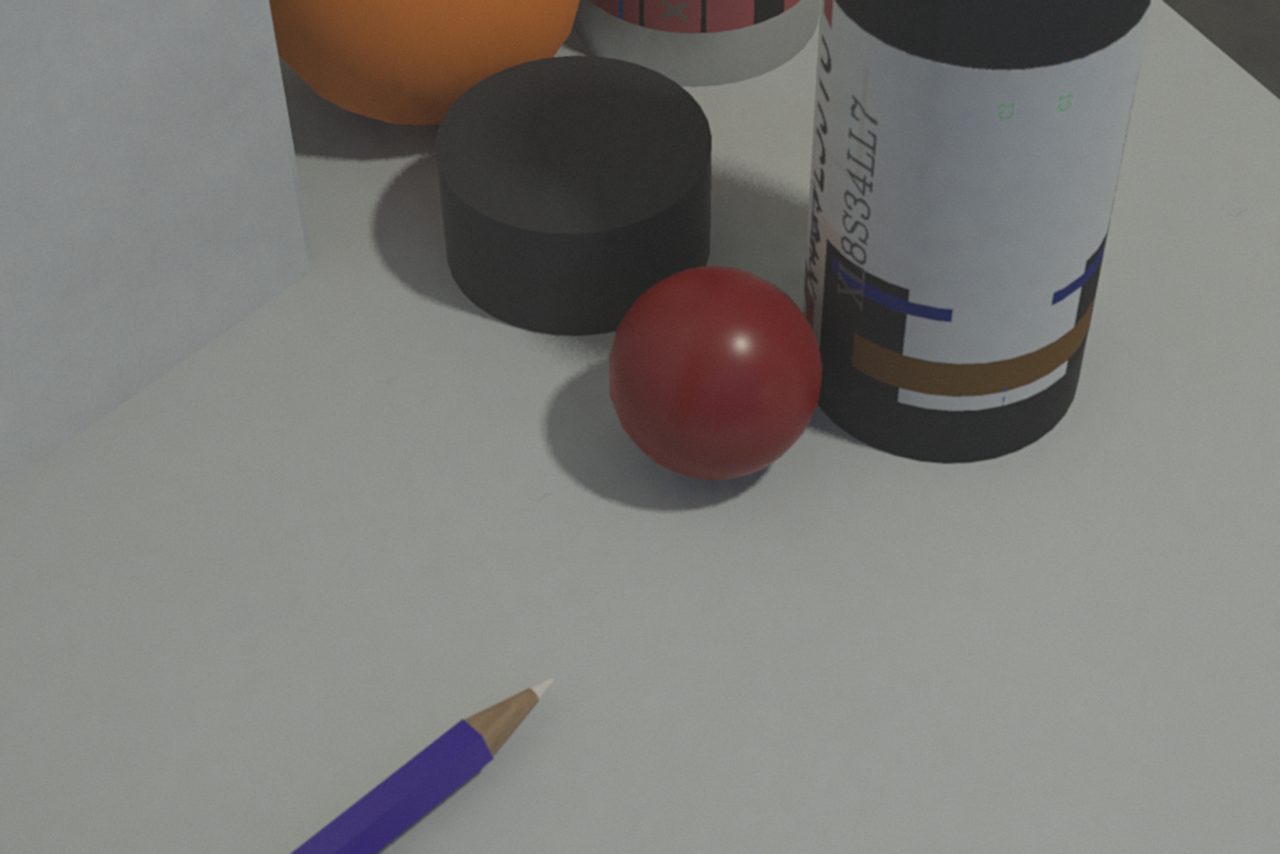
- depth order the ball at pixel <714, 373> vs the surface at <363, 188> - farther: the surface at <363, 188>
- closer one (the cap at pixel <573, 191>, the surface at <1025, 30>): the surface at <1025, 30>
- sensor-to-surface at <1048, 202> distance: 14 in
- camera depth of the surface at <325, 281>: 18 in
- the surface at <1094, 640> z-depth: 15 in
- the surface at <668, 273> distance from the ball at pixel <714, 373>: 2 in
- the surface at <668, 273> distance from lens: 17 in
